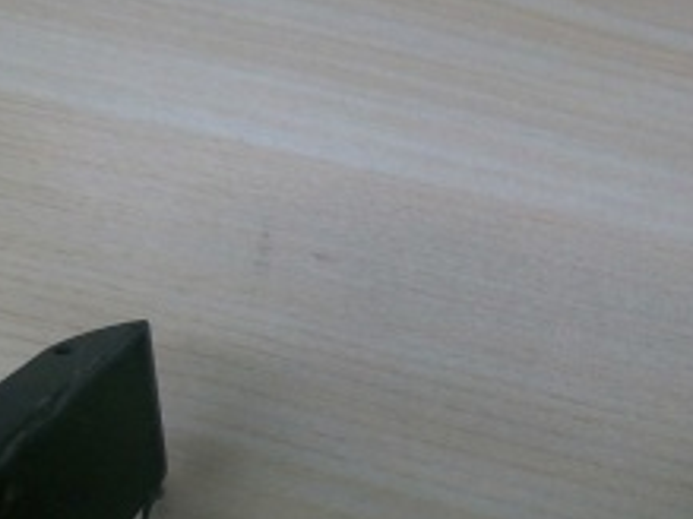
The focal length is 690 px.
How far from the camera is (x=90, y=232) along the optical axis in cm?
12.9

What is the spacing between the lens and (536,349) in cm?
11.0

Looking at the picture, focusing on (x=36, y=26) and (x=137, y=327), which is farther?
(x=36, y=26)

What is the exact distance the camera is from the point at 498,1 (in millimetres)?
144

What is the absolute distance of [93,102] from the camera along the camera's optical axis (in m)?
0.142

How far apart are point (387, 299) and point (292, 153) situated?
0.115 feet

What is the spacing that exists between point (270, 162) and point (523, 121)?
0.159ft

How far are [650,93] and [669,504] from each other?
0.256 ft

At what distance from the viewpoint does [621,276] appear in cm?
11.4

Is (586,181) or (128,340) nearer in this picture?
(128,340)

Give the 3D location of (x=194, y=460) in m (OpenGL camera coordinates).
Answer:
(-0.023, -0.031, -0.109)

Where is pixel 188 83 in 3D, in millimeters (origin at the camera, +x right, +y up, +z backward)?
(-30, 34, -142)

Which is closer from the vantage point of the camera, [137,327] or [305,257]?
[137,327]

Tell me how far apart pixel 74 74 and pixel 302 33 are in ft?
0.150

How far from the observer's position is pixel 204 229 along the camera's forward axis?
0.127 meters

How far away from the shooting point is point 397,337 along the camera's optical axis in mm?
114

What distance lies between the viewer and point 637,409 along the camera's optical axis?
0.104 m

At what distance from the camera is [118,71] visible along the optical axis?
145mm

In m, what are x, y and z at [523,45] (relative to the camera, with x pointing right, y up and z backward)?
(0.036, 0.043, -0.139)

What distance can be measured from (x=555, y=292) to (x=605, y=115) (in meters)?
0.039

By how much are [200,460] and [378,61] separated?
8.3 cm
